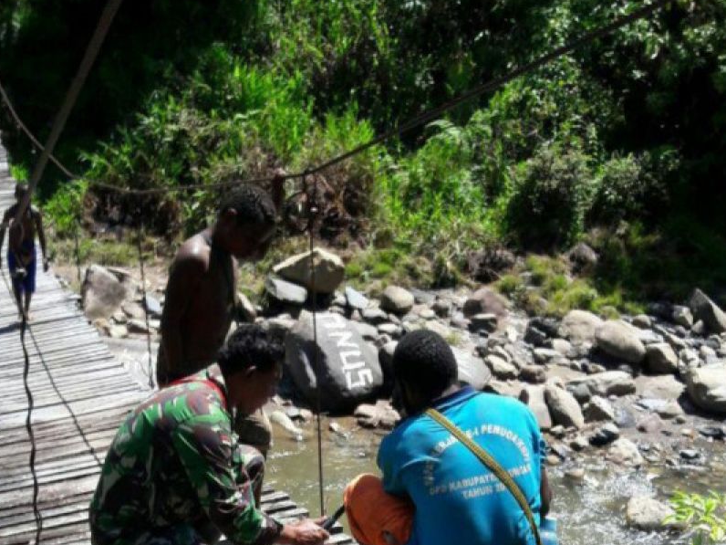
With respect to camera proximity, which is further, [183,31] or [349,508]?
[183,31]

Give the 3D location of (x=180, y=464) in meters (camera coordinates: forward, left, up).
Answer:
(2.80, 0.43, -0.45)

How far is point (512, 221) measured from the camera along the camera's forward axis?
969 cm

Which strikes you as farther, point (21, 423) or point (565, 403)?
point (565, 403)

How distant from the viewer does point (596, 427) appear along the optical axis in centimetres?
722

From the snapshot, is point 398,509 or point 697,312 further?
point 697,312

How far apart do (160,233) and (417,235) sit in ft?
6.77

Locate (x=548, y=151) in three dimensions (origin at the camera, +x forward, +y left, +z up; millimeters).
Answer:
(9693, -1509, 978)

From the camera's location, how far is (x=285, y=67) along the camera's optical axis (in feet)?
36.6

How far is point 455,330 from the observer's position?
27.4 feet

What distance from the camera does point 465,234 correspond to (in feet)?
30.8

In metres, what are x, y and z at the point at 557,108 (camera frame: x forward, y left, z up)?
(10.34, -1.69, 1.42)

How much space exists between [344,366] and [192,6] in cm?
512

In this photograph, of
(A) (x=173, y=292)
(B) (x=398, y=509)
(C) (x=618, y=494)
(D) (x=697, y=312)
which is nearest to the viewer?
(B) (x=398, y=509)

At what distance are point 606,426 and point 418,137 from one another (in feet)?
14.1

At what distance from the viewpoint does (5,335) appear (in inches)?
239

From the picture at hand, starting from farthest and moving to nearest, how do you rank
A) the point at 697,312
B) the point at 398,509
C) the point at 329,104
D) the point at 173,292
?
1. the point at 329,104
2. the point at 697,312
3. the point at 173,292
4. the point at 398,509

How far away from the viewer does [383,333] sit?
8183 mm

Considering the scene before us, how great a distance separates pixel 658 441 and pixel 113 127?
557 centimetres

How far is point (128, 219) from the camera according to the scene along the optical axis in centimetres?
966

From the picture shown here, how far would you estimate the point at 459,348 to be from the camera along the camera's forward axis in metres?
8.00

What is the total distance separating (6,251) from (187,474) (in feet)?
14.3

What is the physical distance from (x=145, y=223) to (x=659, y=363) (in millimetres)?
4233
